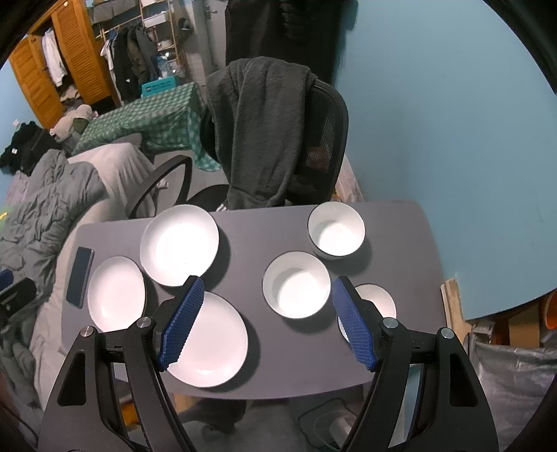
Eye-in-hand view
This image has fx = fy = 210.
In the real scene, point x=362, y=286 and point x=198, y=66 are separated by 243.2 cm, point to point.
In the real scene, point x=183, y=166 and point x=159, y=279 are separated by 122.9 cm, point to point.
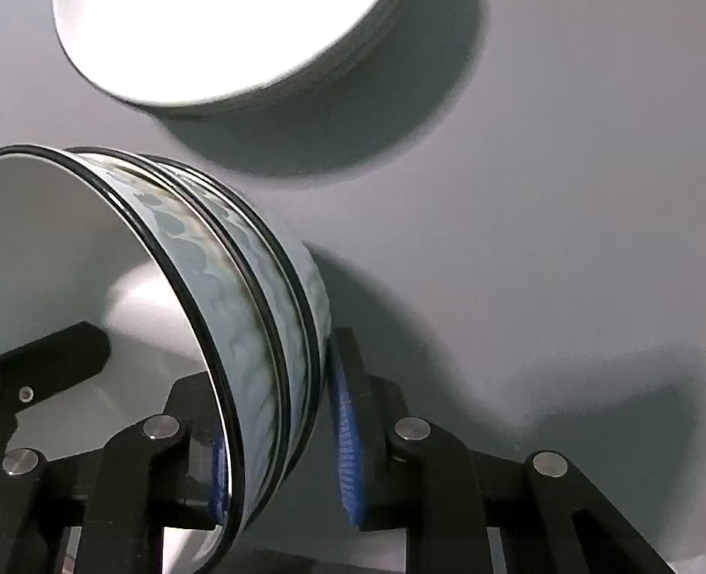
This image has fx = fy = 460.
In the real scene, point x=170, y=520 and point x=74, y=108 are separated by 22.2 cm, point to point.
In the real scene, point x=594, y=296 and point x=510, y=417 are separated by 5.9 cm, point to point.
